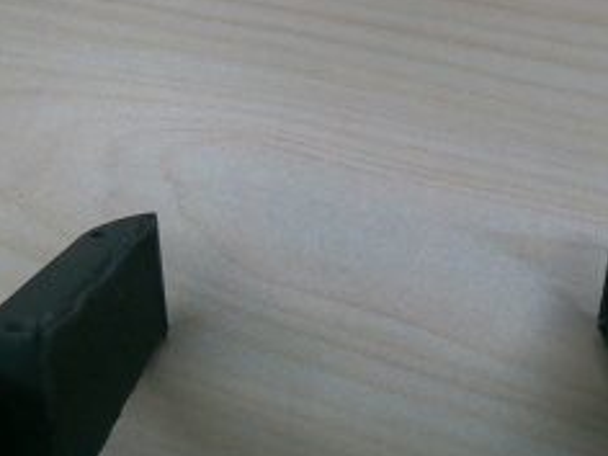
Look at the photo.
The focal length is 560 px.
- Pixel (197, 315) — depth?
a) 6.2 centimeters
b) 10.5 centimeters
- b
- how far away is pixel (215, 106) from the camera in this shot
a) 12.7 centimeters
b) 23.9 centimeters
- a
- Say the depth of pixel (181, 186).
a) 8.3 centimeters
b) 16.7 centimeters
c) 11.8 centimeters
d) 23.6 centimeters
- c
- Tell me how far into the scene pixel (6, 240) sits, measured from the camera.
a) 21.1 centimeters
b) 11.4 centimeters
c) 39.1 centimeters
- b
